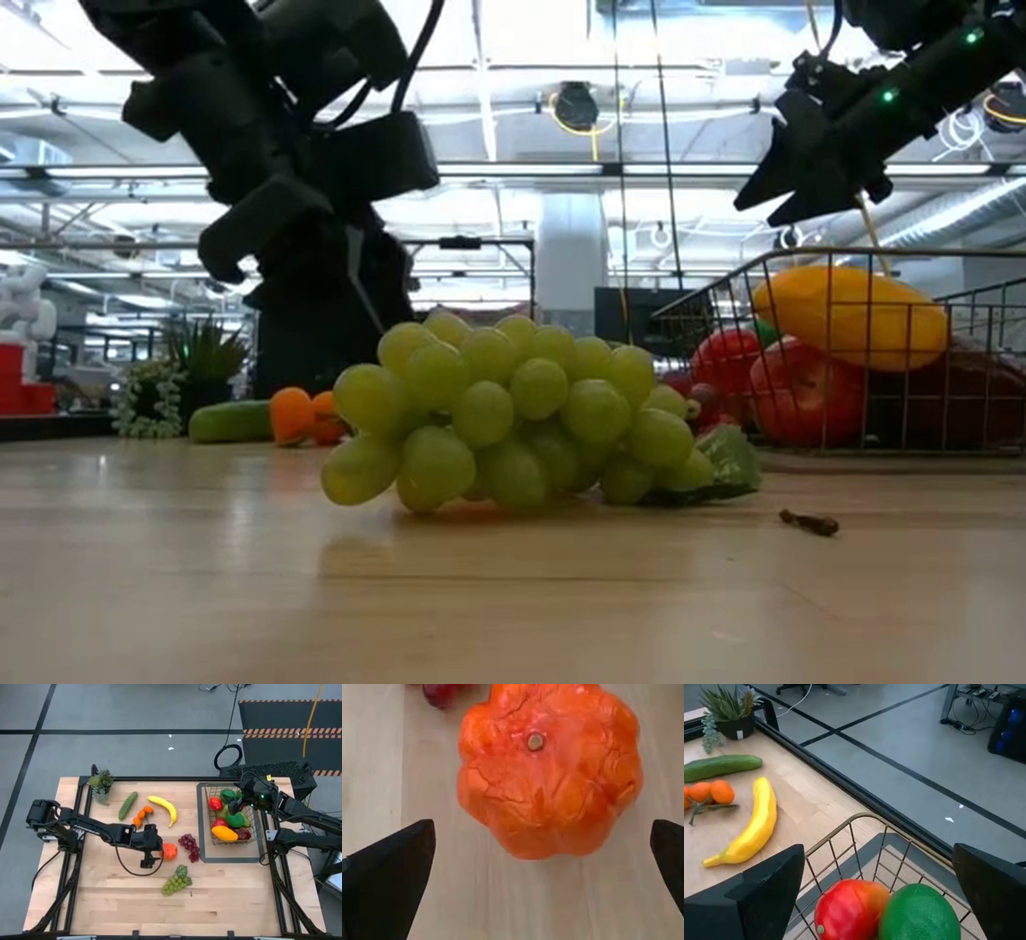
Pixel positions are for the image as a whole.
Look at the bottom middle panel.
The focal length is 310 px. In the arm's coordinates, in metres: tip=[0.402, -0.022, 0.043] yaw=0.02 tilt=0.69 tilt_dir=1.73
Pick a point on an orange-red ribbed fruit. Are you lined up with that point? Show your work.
Orange-red ribbed fruit: pixel (548, 756)
Where the gripper would land if it went straight down: (542, 837)
Offset right in the picture: about 0.004 m
Offset up in the picture: about 0.026 m
Picture right, in the arm's axes = (cos(yaw), sin(yaw)) = (cos(0.02), sin(0.02)) = (1.000, 0.020)
Picture up, in the arm's axes = (-sin(yaw), cos(yaw)) = (-0.020, 1.000)
Move = offset right * picture right + offset up * picture up = 0.004 * (1.000, 0.020) + 0.026 * (-0.020, 1.000) = (0.003, 0.026) m
Target = tip + move = (0.402, -0.022) + (0.003, 0.026) = (0.405, 0.004) m
Distance to move = sqrt(0.003^2 + 0.026^2) = 0.026 m
Lined up (within 0.02 m)? 0.026 >= 0.02, so no
